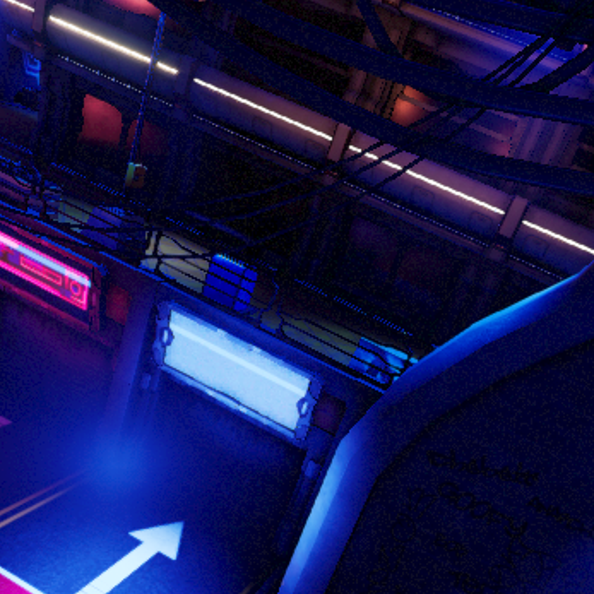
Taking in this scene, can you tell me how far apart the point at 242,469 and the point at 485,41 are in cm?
1204

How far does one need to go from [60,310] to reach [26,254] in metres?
1.34

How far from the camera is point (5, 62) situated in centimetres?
2972

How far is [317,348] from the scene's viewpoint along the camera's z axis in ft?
41.0

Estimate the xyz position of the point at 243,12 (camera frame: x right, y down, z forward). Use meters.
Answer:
(-0.37, -2.33, 5.15)

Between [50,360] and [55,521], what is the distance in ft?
15.3

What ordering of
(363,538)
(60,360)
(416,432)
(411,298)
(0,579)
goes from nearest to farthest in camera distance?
(416,432), (363,538), (0,579), (60,360), (411,298)

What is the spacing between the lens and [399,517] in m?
8.66

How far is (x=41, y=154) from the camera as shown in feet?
68.9

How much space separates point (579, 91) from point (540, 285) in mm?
4871

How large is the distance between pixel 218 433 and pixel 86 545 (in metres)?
3.47

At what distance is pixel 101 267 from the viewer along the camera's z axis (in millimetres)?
12362

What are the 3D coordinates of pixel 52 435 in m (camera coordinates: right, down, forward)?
(-5.78, 3.47, 14.17)

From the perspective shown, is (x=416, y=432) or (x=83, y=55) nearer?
(x=416, y=432)

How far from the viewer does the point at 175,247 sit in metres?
16.4

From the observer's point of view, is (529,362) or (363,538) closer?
(529,362)

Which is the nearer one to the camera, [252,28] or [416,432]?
[416,432]

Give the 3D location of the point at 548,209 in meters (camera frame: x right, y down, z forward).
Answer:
(6.79, -2.33, 14.23)

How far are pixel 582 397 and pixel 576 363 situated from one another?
52cm

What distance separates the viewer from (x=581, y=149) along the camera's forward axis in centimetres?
1399

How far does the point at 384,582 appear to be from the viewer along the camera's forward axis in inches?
351

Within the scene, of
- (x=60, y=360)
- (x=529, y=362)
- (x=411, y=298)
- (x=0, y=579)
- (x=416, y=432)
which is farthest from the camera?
(x=411, y=298)

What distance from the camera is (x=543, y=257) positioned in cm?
1361
